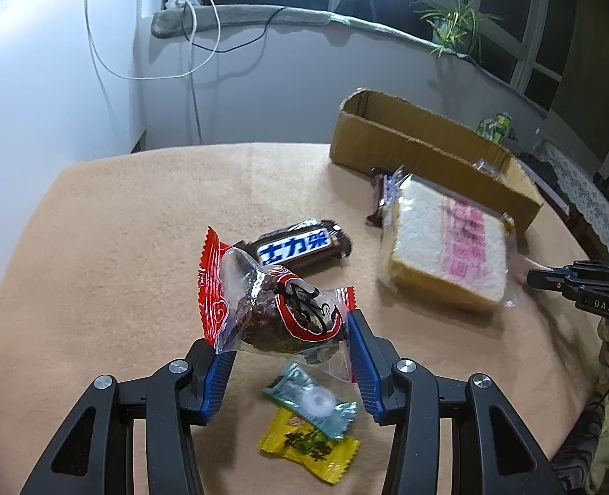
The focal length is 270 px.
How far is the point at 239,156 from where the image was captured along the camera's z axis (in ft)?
0.875

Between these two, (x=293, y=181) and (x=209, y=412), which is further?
(x=293, y=181)

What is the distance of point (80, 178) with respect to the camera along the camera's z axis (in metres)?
0.214

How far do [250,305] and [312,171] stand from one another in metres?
0.203

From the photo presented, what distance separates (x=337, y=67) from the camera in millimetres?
566

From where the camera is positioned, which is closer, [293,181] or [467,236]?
[467,236]

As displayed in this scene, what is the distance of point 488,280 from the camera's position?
0.517 feet

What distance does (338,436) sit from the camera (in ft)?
0.339

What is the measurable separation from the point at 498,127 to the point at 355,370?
101.6cm

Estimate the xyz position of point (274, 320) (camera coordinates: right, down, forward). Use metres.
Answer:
(-0.010, 0.025, 0.090)

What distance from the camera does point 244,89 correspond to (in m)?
0.568

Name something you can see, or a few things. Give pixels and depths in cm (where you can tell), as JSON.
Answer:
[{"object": "tabletop", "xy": [125, 228], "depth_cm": 18.0}, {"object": "clear red-edged packet", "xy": [272, 310]}]

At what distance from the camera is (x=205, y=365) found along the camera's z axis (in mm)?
77

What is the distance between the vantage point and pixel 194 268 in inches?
6.58

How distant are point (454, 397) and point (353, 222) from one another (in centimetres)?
17.3

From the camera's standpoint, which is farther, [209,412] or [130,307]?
[130,307]

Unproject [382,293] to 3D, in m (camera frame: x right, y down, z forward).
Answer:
(0.055, 0.032, 0.178)

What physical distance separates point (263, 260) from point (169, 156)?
189 millimetres
